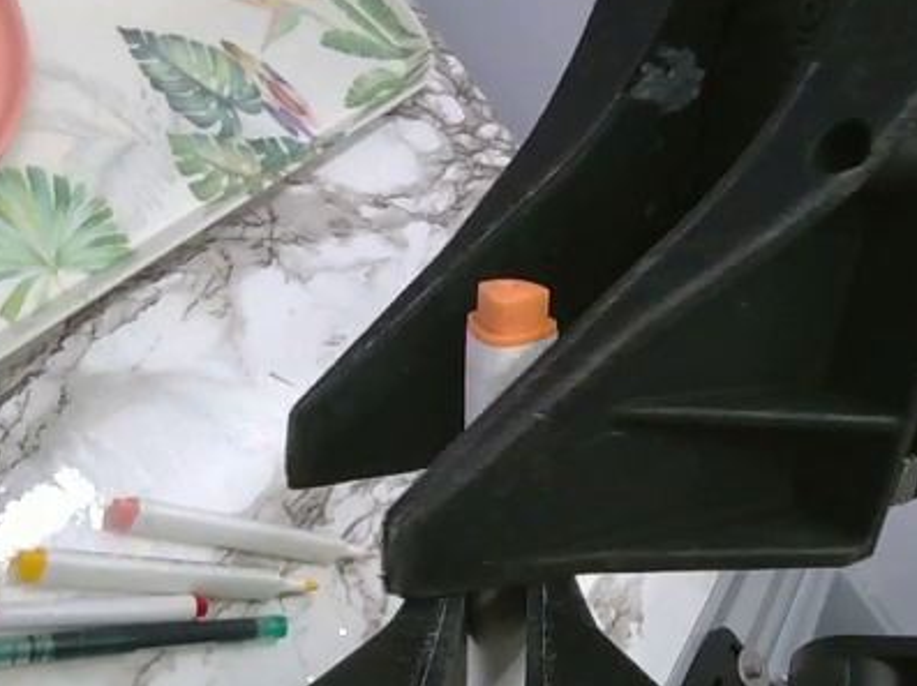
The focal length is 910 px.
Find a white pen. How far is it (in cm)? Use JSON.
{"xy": [130, 513], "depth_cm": 33.0}
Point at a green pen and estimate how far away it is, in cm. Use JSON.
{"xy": [130, 636], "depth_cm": 31.2}
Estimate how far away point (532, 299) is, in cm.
12.5
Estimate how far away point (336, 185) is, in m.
0.479
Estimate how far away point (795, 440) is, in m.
0.144
